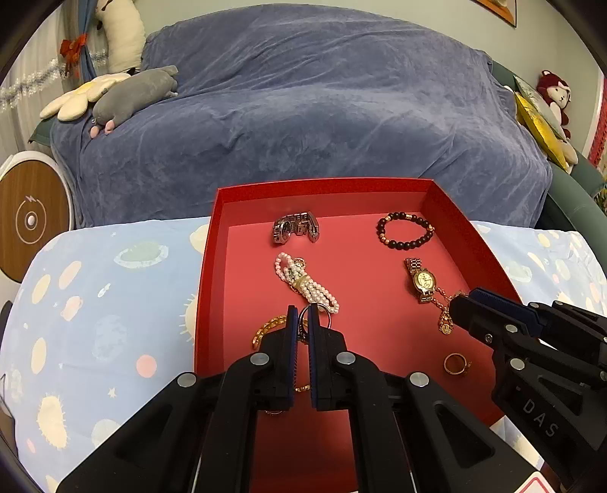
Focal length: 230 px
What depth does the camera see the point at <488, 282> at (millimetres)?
Approximately 169 millimetres.
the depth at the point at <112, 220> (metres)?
Its depth is about 0.699 metres.
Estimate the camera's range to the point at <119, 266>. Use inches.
The camera is 7.9 inches from the point at <119, 266>.
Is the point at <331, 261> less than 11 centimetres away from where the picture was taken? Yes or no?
No.
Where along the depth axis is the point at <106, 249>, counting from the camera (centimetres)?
Approximately 21.7 centimetres.
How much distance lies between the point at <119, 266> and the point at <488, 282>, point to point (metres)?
About 0.379 metres.
